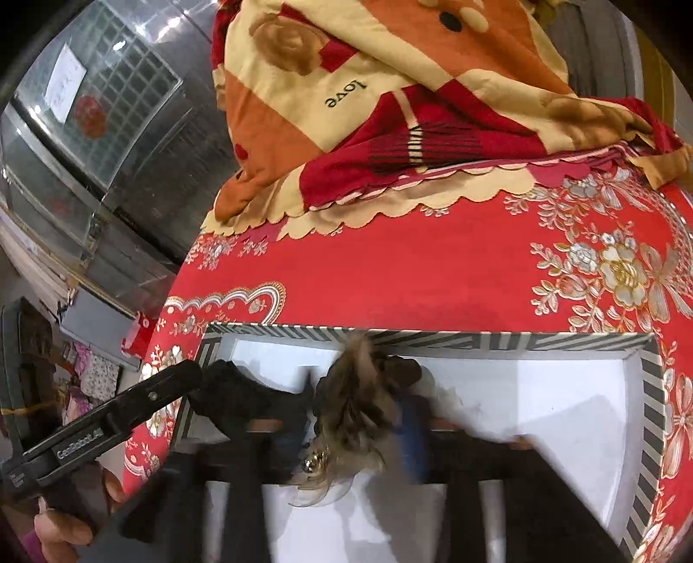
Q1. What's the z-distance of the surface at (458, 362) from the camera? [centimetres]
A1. 14.7 centimetres.

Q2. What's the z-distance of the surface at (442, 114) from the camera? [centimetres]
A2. 23.7 centimetres.

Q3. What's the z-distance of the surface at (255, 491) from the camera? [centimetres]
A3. 5.6 centimetres.

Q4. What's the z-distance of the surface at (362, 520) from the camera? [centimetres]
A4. 12.4 centimetres.

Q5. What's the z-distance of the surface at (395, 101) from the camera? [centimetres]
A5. 24.5 centimetres.

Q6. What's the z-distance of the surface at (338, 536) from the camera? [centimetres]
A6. 12.3 centimetres.

